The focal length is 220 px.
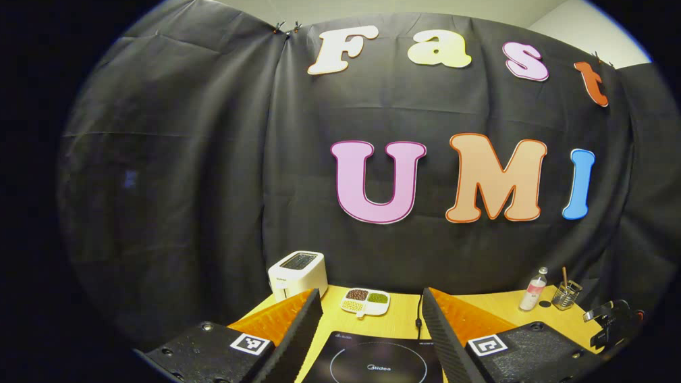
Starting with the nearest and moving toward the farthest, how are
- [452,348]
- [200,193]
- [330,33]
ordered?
1. [452,348]
2. [200,193]
3. [330,33]

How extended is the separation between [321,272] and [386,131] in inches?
21.83

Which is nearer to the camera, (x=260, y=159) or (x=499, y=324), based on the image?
(x=499, y=324)

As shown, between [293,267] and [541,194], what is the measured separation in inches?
32.42

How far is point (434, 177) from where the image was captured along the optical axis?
0.59 m

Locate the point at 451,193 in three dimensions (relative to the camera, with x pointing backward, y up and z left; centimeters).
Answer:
(-57.7, -0.6, -32.5)

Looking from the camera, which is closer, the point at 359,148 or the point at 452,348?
the point at 452,348

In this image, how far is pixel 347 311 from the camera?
575 mm

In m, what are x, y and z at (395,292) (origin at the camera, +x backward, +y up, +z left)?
(-0.676, -0.410, -0.186)

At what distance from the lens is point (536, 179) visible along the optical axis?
0.46 meters

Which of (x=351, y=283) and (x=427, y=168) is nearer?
(x=427, y=168)

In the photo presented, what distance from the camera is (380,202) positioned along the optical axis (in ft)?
2.17

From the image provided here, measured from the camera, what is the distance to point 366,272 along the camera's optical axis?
702 millimetres

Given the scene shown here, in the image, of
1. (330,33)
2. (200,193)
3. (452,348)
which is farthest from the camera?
(330,33)

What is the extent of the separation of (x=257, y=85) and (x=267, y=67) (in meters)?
0.12

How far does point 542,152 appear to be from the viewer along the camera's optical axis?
437mm

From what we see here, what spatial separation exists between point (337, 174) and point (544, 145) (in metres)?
0.70

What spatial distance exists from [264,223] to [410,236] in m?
0.53

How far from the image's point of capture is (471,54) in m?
0.49

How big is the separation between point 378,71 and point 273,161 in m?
0.52

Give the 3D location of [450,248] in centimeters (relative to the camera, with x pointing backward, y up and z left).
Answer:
(-59.6, -20.6, -34.3)

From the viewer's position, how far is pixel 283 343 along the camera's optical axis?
0.07 metres

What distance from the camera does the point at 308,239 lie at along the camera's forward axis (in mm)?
756
